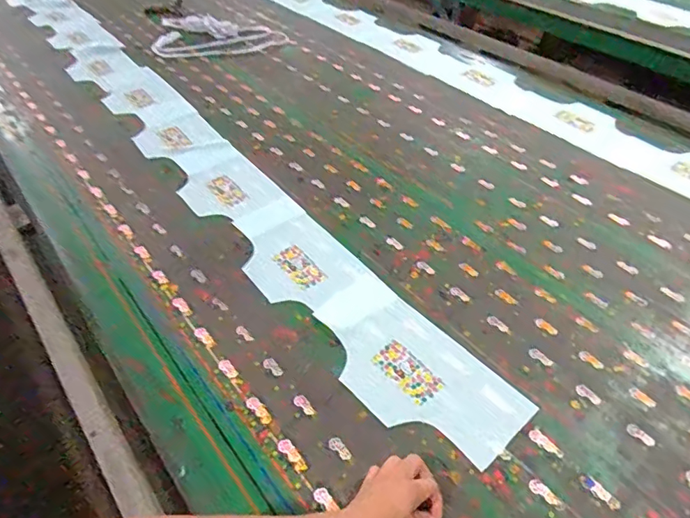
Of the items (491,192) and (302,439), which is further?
(491,192)

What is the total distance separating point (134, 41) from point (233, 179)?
84.2 centimetres

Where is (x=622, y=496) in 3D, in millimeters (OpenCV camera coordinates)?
(325, 278, 575)

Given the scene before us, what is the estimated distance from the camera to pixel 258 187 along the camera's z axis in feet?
3.30

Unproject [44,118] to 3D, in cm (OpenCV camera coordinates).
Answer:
(-70.7, -32.9, 118.4)

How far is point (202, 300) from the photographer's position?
79.9cm

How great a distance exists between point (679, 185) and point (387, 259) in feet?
1.96

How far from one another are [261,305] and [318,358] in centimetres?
14.1

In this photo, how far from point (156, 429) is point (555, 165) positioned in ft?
2.88

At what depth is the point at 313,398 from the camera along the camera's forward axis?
67.8 cm

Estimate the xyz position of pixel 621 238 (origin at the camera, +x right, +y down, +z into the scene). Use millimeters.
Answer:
(488, -37, 870)

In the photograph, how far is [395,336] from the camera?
0.74 metres

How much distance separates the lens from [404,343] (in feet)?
2.41

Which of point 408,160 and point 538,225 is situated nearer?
point 538,225

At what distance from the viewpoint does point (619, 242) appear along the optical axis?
33.90 inches

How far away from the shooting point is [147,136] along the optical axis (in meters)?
1.18

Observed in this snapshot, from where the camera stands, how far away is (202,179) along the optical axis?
1.05 meters

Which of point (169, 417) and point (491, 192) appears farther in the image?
point (491, 192)

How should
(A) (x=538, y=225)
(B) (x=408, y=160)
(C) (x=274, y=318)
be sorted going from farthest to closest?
1. (B) (x=408, y=160)
2. (A) (x=538, y=225)
3. (C) (x=274, y=318)

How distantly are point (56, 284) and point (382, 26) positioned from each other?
1.18 meters

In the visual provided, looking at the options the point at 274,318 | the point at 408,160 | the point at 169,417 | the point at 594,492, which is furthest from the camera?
the point at 408,160

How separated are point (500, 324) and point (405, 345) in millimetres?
153

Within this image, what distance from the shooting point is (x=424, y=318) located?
768 millimetres
